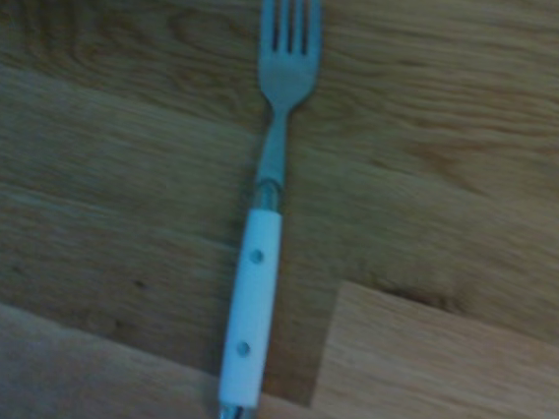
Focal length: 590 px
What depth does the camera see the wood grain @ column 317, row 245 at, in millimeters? It's about 249 mm away.
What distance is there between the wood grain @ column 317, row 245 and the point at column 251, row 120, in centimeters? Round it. About 7 cm.
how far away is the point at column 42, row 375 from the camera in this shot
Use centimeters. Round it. Approximately 25 cm.
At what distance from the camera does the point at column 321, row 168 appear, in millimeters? I'd say 258 mm.
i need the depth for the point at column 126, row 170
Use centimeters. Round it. Depth: 27 cm.
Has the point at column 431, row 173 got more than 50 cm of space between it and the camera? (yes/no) no
